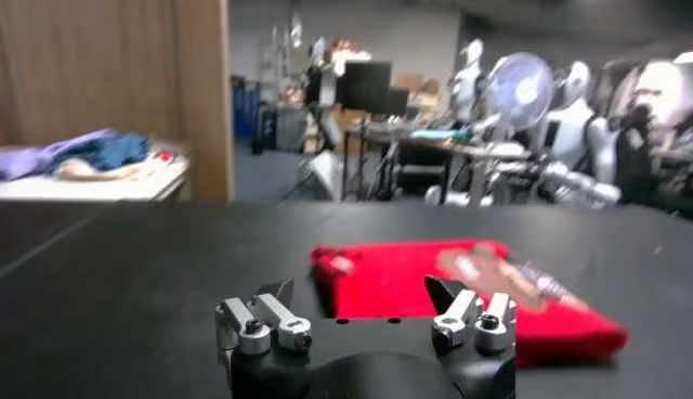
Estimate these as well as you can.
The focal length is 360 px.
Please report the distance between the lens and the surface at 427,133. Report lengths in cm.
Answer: Approximately 222.3 centimeters.
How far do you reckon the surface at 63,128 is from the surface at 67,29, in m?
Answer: Roughly 0.325 meters in a straight line.
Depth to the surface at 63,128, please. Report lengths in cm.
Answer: It's roughly 123.0 centimeters from the lens.
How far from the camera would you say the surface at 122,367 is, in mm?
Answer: 267 millimeters or so.
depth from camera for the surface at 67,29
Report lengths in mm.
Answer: Looks like 1159 millimeters.
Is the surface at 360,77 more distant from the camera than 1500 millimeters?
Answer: Yes
